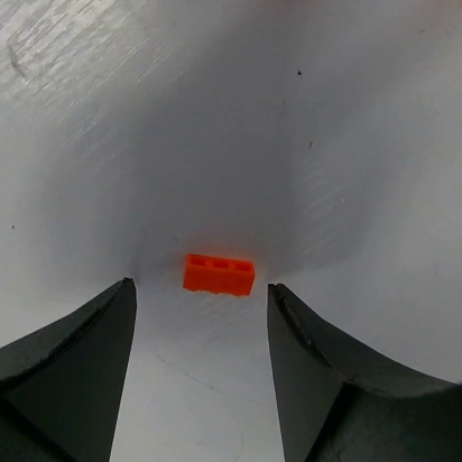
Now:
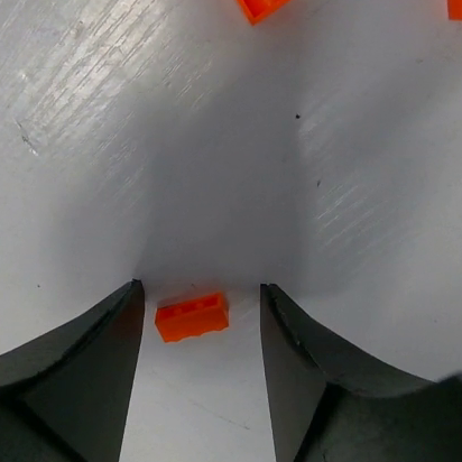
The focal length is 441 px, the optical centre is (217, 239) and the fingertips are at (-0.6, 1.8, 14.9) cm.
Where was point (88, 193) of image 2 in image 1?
[77, 130]
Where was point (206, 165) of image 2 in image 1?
[204, 114]
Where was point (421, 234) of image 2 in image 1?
[401, 207]
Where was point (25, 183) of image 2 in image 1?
[10, 112]
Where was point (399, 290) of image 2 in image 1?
[376, 261]
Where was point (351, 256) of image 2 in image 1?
[336, 223]
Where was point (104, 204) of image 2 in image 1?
[94, 144]
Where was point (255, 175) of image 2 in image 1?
[251, 129]
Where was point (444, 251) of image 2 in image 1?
[420, 225]
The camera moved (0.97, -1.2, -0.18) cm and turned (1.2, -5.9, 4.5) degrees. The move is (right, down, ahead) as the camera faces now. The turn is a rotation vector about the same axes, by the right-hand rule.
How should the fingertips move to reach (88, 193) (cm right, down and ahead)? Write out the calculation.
Same point in image 1: (77, 130)
Lens distortion: small
Corrected for the turn = (77, 130) rotated by (-1.2, 5.9, -4.5) degrees = (119, 152)
Parallax in y = 152 - 193 = -41 px
Pixels from centre = 152 - 239 = -87 px
Depth = (focal length * move down - pixels from centre * move ahead) / parallax = (441 * (-1.2) - (-87) * (-0.18)) / (-41) = (-529.2 - 15.66) / (-41) = -544.86 / (-41) = 13.3 cm
Right of the camera = (x - centre x) * depth / focal length = (88 - 217) * 13.3 / 441 = -3.9 cm
Down from the camera = (y - centre y) * depth / focal length = (193 - 239) * 13.3 / 441 = -1.4 cm
From the fingertips = (right, down, depth) - fingertips = (-3.9, -1.4, 13.3) - (-0.6, 1.8, 14.9) = (-3.3, -3.2, -1.6) cm
Between the fingers? no
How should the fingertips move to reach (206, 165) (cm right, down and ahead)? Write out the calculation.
Same point in image 1: (204, 114)
Lens distortion: small
Corrected for the turn = (204, 114) rotated by (-1.2, 5.9, -4.5) degrees = (240, 123)
Parallax in y = 123 - 165 = -42 px
Pixels from centre = 123 - 239 = -116 px
Depth = (focal length * move down - pixels from centre * move ahead) / parallax = (441 * (-1.2) - (-116) * (-0.18)) / (-42) = (-529.2 - 20.88) / (-42) = -550.08 / (-42) = 13.1 cm
Right of the camera = (x - centre x) * depth / focal length = (206 - 217) * 13.1 / 441 = -0.3 cm
Down from the camera = (y - centre y) * depth / focal length = (165 - 239) * 13.1 / 441 = -2.2 cm
From the fingertips = (right, down, depth) - fingertips = (-0.3, -2.2, 13.1) - (-0.6, 1.8, 14.9) = (0.3, -4.0, -1.8) cm
Between the fingers? no
